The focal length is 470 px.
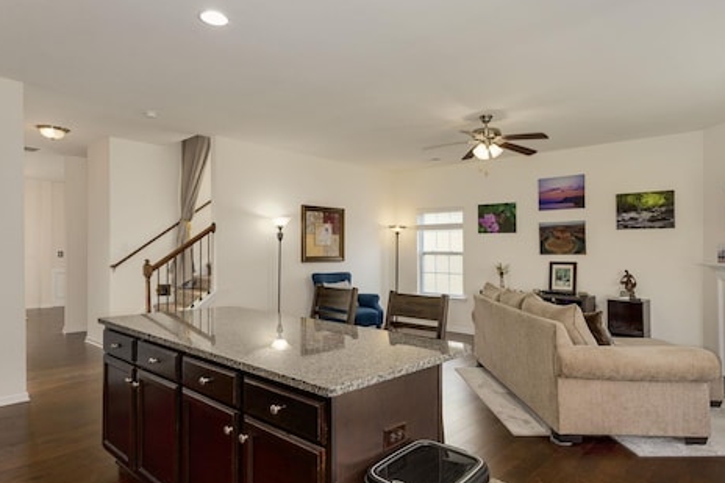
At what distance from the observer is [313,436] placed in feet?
5.13

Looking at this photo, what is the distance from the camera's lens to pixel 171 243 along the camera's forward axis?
6.61 metres

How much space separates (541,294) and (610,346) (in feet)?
9.85

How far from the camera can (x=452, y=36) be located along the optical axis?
3.07m

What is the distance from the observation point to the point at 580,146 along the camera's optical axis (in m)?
6.14

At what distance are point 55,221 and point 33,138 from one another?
13.4 ft

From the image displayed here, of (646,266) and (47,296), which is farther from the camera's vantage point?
(47,296)

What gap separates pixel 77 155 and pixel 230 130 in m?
3.11

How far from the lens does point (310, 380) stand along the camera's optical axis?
1.56 metres

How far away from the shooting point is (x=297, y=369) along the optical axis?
170 centimetres

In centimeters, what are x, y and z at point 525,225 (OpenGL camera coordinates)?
(236, 22, -675)

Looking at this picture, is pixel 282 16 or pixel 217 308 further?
pixel 217 308

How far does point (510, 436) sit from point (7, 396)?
4062 mm

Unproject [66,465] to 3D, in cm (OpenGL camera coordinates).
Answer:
(-180, -136, -282)

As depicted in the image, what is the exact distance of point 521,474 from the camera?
2740mm

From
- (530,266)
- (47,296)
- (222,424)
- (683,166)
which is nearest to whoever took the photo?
(222,424)

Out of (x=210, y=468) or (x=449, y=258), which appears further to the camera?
(x=449, y=258)

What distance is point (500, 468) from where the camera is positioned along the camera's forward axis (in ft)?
9.23

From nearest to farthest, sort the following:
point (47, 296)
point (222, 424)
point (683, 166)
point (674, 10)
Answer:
point (222, 424) → point (674, 10) → point (683, 166) → point (47, 296)

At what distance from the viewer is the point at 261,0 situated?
104 inches

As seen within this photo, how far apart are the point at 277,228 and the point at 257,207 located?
1.33 feet

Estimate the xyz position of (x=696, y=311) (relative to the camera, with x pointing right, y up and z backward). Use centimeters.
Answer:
(391, -83, -544)

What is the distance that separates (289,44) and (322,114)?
1.62 meters
